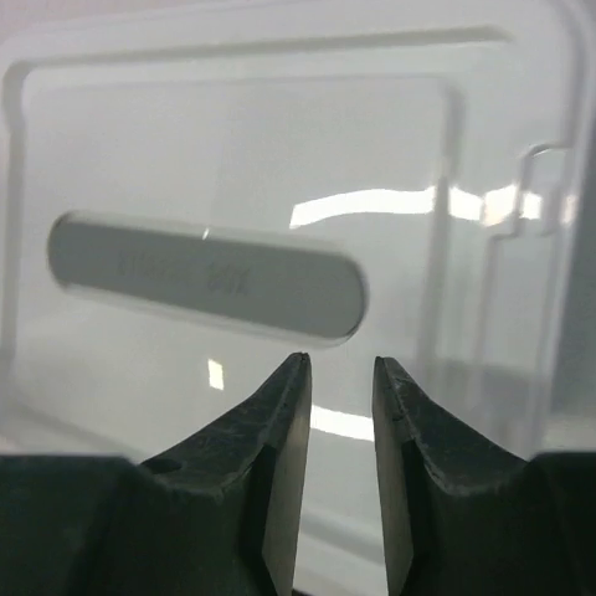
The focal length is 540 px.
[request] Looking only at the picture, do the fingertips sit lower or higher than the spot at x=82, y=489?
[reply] higher
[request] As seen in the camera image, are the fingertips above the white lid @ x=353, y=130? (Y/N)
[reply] N
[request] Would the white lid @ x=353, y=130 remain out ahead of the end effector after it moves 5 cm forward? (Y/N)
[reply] Y
